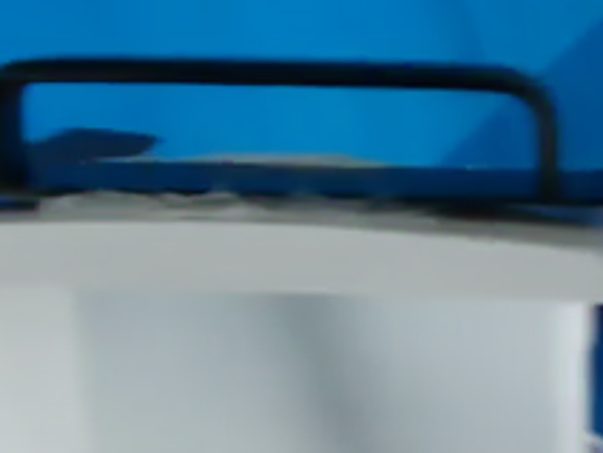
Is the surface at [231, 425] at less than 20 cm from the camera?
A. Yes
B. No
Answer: B.
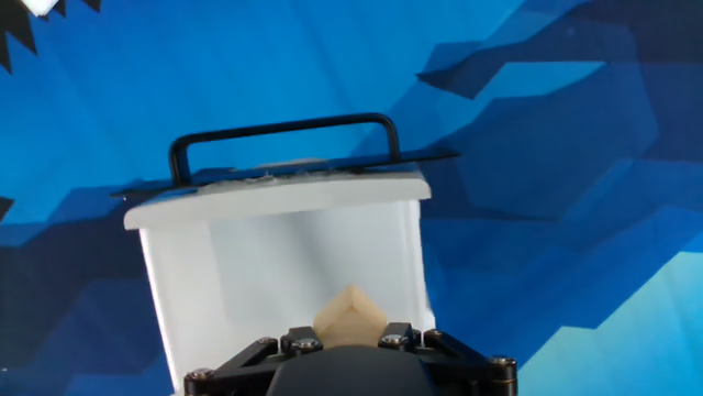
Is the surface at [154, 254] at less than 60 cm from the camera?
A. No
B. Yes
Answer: B.
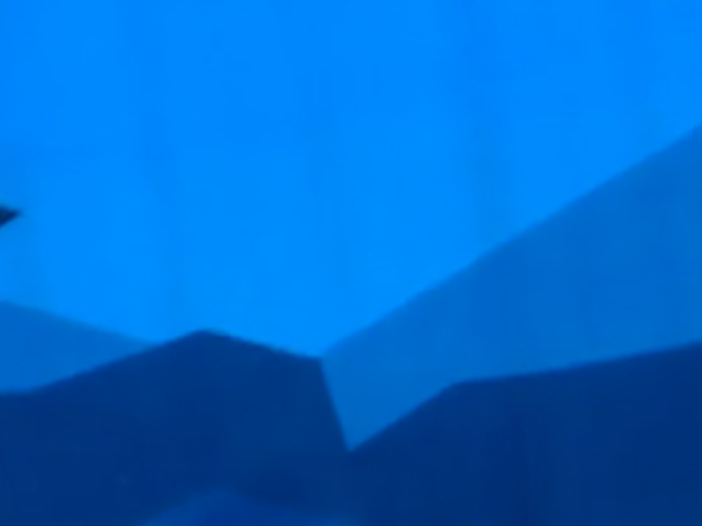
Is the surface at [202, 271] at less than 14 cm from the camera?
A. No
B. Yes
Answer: A.
